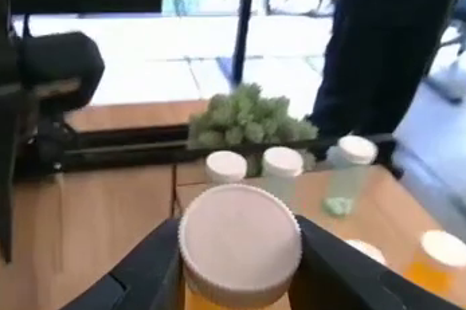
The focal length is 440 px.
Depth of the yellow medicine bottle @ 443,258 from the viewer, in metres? approx. 0.232 metres
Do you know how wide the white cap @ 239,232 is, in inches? approx. 1.0 inches
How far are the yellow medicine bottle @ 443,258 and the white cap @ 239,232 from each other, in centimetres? approx. 19.1 centimetres
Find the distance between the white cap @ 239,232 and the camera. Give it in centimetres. approx. 9.1 centimetres
